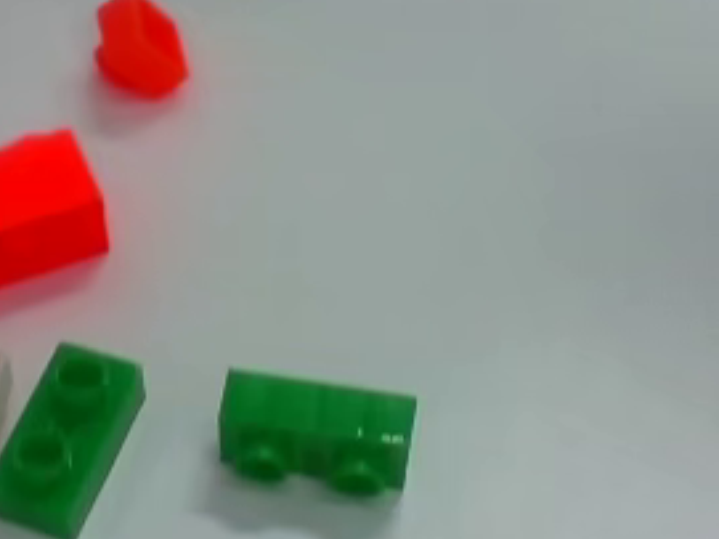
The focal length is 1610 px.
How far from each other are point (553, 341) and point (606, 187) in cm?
3.8

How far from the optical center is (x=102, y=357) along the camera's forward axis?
0.885 feet

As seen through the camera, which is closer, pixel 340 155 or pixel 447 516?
pixel 447 516

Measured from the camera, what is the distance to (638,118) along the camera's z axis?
1.056 feet

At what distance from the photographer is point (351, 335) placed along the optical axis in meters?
0.29

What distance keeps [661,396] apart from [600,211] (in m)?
0.04

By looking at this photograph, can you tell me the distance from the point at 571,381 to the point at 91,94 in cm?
11.1

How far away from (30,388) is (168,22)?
85 millimetres

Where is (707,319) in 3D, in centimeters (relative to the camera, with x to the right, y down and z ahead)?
(6.1, 0.9, 29.4)

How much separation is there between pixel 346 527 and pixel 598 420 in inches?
1.88

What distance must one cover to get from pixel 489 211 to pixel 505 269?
0.045 feet

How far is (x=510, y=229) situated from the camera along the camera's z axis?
30.4 cm

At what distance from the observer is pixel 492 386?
0.28 meters

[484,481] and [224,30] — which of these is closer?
[484,481]

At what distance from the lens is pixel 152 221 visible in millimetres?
302

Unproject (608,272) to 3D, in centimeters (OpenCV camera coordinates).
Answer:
(4.5, 0.1, 29.9)

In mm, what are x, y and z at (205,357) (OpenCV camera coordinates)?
(-27, 15, 284)

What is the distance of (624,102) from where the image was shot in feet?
1.06

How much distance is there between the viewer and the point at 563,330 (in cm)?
29.1

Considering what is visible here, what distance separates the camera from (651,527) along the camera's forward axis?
26.8 cm
